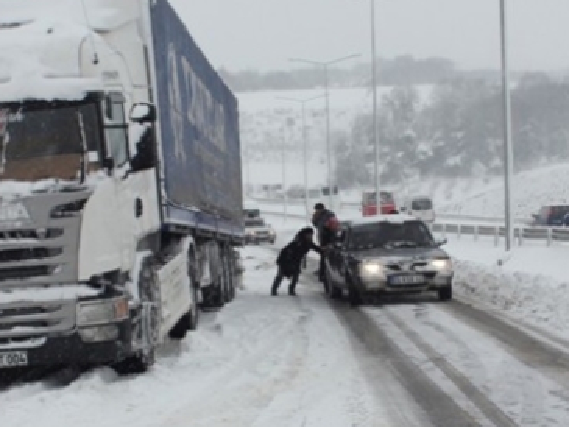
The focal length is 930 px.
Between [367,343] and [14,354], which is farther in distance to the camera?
[367,343]

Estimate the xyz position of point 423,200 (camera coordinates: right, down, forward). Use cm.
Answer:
(797, -77, 5430)

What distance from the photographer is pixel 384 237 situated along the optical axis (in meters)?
17.3

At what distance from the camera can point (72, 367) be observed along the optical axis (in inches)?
379

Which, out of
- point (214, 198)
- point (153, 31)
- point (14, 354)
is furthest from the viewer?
point (214, 198)

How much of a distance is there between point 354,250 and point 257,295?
3.22 meters

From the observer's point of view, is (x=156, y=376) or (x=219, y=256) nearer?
(x=156, y=376)

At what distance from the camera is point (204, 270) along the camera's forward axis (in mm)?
14029

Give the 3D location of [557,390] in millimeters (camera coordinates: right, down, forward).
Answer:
(2348, 1527, 8225)

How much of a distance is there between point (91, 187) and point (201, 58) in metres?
6.69

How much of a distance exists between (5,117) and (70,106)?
61cm

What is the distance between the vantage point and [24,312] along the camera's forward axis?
328 inches

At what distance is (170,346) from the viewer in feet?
36.7

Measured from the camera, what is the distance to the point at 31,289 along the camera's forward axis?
326 inches

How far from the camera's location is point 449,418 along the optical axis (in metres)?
7.17

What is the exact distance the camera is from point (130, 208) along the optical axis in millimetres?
8890

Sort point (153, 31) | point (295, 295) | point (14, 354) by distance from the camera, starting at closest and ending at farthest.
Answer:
point (14, 354), point (153, 31), point (295, 295)

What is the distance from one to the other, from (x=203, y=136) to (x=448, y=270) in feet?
15.7

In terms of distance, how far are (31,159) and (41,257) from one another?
912 millimetres

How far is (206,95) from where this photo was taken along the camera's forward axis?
601 inches

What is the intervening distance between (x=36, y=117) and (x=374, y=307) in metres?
8.61

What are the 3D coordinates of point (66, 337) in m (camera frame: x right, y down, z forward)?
(-1.99, 1.13, 8.40)

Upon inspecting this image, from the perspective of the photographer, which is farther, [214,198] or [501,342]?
[214,198]
